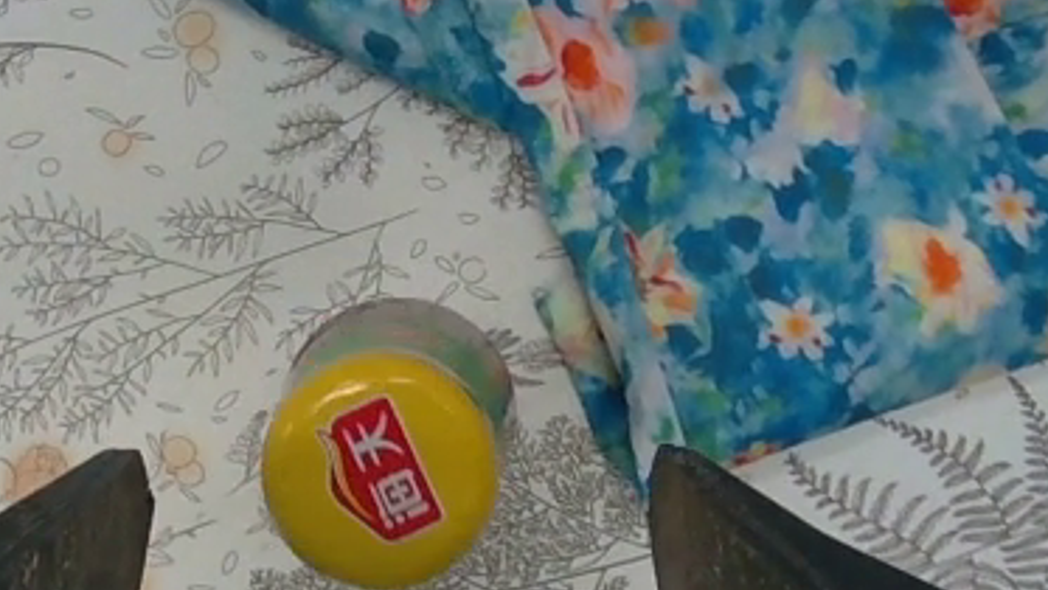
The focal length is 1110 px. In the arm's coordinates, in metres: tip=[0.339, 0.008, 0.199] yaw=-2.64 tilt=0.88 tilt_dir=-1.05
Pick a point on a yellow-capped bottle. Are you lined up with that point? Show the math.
Yellow-capped bottle: at (383, 459)
Where the gripper would land, going straight down: (395, 474)
Gap right in the picture ≈ -0.002 m
Gap up in the picture ≈ 0.002 m
Picture right, in the arm's axes = (cos(yaw), sin(yaw)) = (cos(-2.64), sin(-2.64)) = (-0.877, -0.481)
Picture up, in the arm's axes = (-sin(yaw), cos(yaw)) = (0.481, -0.877)
Move = gap right × picture right + gap up × picture up = -0.002 × (-0.877, -0.481) + 0.002 × (0.481, -0.877) = (0.003, -0.001) m
Target = tip + move = (0.339, 0.008) + (0.003, -0.001) = (0.342, 0.007) m
Distance to move = √(0.003² + (-0.001)²) = 0.003 m
Lined up (within 0.02 m)? 0.003 < 0.02, so yes
